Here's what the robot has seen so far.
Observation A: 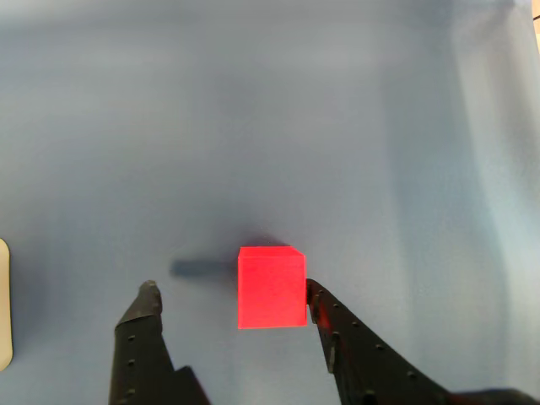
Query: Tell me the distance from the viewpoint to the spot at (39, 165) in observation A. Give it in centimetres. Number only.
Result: 13.9
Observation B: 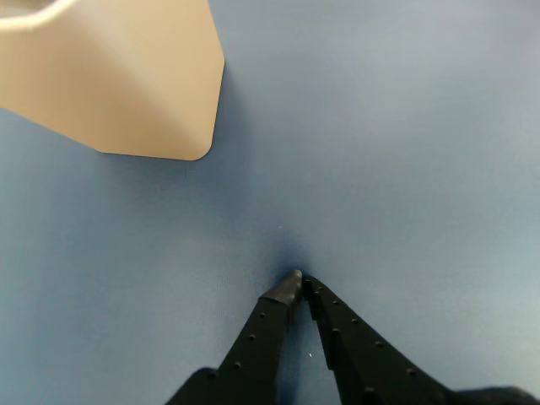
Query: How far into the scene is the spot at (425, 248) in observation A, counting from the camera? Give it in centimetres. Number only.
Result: 15.1
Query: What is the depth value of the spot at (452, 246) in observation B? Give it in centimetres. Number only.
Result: 12.9
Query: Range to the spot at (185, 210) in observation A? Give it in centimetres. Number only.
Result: 14.4
